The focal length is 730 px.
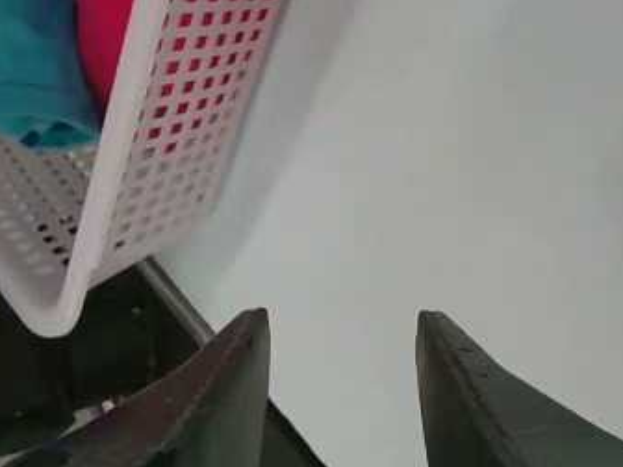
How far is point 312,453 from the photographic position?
395 millimetres

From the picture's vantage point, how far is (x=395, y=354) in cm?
34.2

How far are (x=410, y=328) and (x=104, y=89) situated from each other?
0.664ft

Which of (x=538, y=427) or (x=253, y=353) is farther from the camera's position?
(x=253, y=353)

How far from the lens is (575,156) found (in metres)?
0.268

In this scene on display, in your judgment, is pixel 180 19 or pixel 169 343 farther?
pixel 169 343

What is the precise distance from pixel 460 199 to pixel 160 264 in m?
0.228

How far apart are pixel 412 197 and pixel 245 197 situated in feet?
0.369

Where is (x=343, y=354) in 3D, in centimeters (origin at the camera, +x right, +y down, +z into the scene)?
(1.7, 6.1, 36.5)

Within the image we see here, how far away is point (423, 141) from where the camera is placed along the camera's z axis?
0.315m

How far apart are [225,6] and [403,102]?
8.7 centimetres

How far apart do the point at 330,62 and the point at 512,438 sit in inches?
11.27

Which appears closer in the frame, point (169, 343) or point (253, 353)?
point (253, 353)

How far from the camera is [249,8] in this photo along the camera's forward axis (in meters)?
0.330

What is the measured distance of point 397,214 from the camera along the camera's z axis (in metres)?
0.331

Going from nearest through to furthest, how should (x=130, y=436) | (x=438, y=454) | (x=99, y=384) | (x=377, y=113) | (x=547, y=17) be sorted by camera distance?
1. (x=130, y=436)
2. (x=438, y=454)
3. (x=547, y=17)
4. (x=377, y=113)
5. (x=99, y=384)

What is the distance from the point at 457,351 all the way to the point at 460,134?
20.1 centimetres

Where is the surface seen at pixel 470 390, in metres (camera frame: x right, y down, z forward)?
(0.021, 0.021, 0.097)

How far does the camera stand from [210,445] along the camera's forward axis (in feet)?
0.288

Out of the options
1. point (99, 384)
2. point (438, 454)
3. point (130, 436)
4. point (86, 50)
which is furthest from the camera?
point (99, 384)

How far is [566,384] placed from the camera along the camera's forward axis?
0.283m

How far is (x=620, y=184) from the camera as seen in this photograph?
10.15 inches

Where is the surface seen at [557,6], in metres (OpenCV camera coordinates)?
(0.092, -0.085, 0.266)
